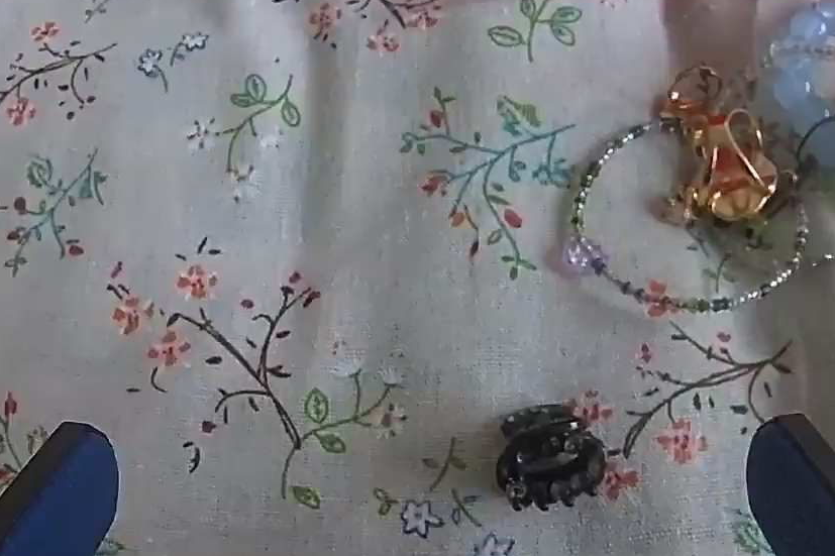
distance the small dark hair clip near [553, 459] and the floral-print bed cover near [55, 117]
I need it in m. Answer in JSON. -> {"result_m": 0.180}
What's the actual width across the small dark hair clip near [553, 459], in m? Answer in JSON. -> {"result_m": 0.023}
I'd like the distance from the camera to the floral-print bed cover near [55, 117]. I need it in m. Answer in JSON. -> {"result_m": 0.215}
